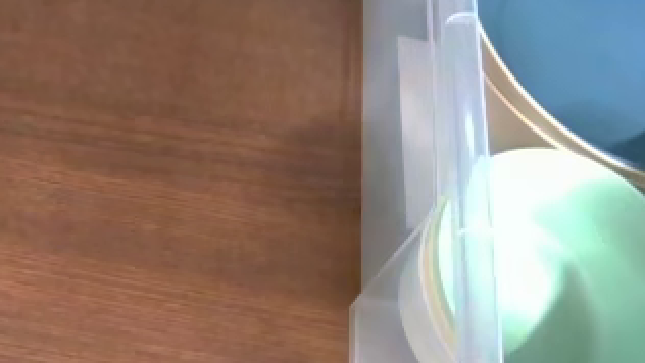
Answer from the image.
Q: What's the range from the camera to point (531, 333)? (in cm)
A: around 33.9 cm
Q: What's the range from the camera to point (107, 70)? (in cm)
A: around 34.3 cm
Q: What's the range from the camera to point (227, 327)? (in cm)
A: around 30.4 cm
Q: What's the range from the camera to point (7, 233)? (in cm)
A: around 28.7 cm
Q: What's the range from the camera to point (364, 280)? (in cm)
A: around 33.8 cm
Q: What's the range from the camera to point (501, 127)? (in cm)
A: around 34.5 cm
